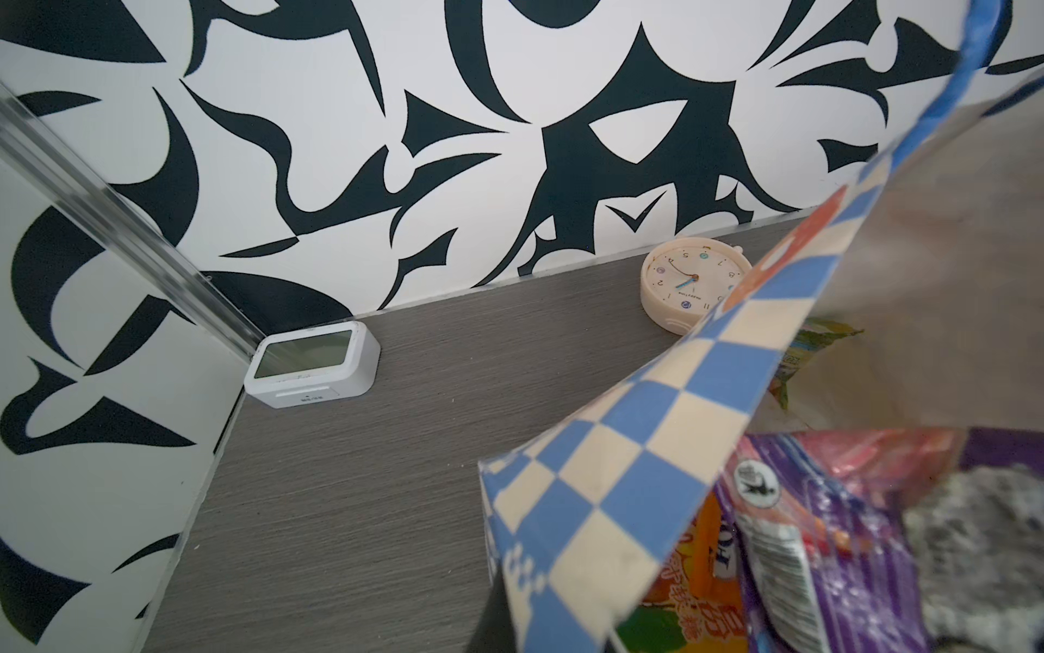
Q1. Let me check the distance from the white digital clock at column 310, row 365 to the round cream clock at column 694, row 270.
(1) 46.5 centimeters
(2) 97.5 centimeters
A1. 1

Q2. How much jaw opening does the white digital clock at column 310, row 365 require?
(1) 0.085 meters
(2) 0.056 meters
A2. 1

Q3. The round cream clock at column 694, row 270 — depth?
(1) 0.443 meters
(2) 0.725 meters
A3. 1

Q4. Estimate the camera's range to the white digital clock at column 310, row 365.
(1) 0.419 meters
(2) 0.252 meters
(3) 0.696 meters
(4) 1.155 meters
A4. 1

